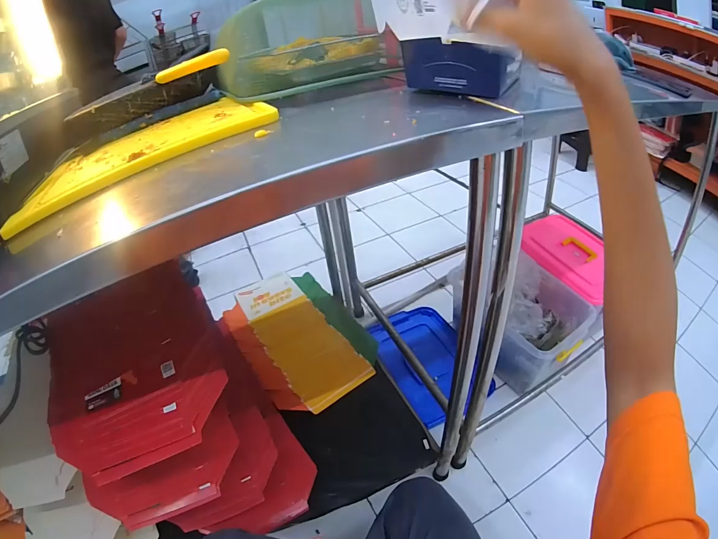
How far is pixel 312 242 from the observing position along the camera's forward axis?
1.819m

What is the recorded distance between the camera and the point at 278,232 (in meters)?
1.848

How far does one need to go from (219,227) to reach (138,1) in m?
2.622

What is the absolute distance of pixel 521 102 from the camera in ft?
1.253

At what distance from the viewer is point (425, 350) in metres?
1.220

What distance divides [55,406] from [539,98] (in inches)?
29.97

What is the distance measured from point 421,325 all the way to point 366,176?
41.30 inches

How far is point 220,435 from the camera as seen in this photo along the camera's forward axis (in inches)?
19.26

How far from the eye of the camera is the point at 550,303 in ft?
3.512

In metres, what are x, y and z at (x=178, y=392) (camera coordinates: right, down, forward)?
(-0.225, 0.154, 0.414)

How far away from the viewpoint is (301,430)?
842 mm

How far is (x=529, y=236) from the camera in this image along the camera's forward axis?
116.8cm

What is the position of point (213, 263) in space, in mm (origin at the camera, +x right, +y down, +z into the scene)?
(-690, -30, 1704)

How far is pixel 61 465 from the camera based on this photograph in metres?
0.423

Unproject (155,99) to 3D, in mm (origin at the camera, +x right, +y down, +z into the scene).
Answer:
(-307, -262, 472)
